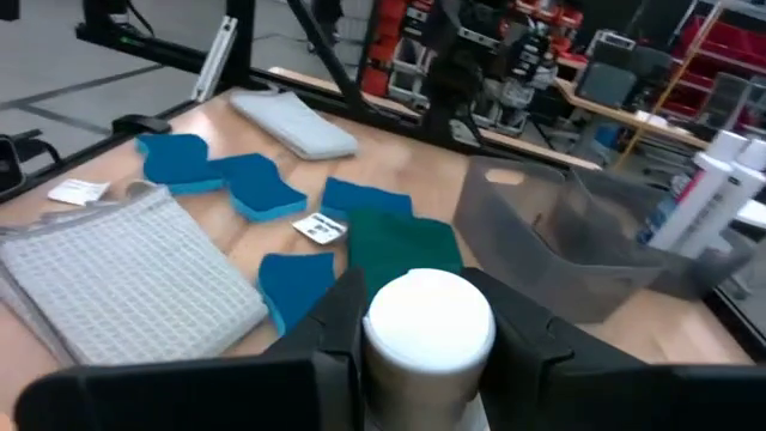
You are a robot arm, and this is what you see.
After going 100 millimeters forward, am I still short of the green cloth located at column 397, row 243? yes
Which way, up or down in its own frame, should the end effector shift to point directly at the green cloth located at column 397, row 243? down
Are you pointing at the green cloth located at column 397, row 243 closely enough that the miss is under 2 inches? no
